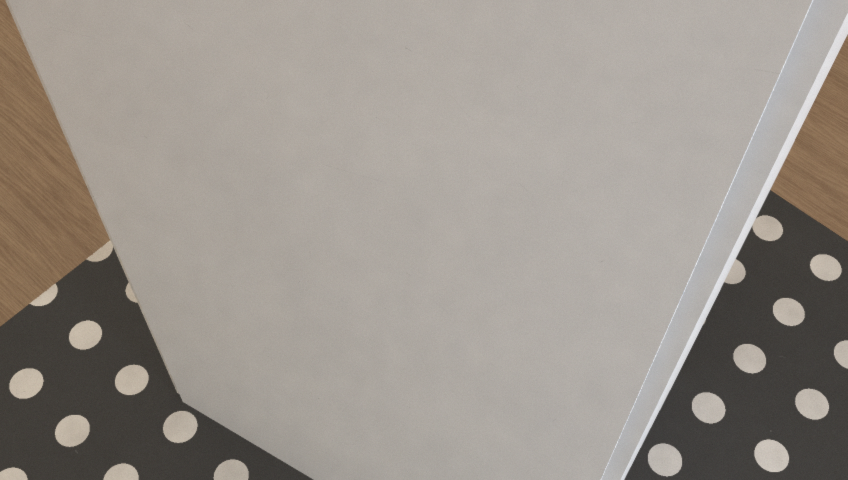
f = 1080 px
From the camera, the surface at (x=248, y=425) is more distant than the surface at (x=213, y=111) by 0.321 metres.
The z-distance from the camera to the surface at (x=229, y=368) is 0.666 metres.
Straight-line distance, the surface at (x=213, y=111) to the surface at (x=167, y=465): 0.412 metres.
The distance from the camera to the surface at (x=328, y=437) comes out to 0.665 metres.
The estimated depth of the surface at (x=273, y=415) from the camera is 0.692 metres.
